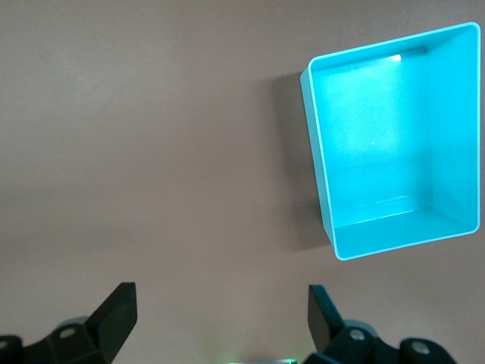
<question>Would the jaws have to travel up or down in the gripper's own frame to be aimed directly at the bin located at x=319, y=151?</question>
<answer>Up</answer>
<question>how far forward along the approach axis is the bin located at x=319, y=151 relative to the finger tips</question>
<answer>29.4cm</answer>
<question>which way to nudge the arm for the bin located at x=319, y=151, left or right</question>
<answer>Right</answer>
